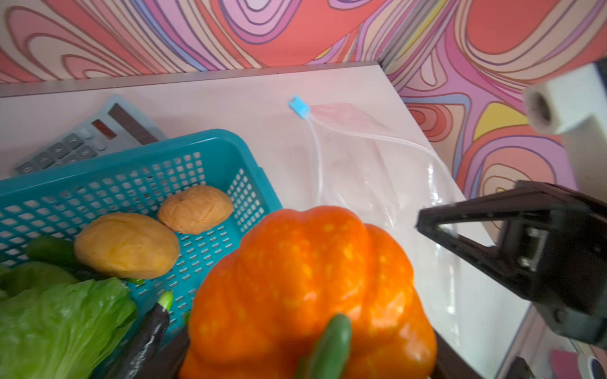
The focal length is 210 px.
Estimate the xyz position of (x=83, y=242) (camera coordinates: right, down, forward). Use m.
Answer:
(-0.221, 0.052, 0.210)

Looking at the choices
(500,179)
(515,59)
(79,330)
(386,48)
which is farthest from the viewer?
(386,48)

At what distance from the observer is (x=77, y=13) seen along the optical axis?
279 millimetres

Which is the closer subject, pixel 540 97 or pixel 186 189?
pixel 540 97

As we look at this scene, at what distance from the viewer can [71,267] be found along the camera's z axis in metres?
0.220

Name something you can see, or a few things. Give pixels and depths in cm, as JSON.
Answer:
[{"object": "pumpkin", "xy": [312, 279], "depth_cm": 5.7}, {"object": "basket", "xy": [196, 141], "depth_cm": 24.0}]

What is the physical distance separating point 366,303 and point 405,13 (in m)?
0.741

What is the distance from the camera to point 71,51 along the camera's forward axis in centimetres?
30.6

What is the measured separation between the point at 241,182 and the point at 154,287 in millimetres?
161

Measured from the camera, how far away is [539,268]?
137 mm

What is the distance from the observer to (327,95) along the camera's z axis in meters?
0.514

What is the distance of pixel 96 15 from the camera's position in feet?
0.949

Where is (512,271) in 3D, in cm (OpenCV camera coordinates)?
(14.4, 5.6, 14.7)

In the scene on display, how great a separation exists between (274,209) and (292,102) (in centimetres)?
29.4

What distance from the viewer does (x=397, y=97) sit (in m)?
0.624

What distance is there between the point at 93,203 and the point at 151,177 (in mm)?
57

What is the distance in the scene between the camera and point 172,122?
1.146ft
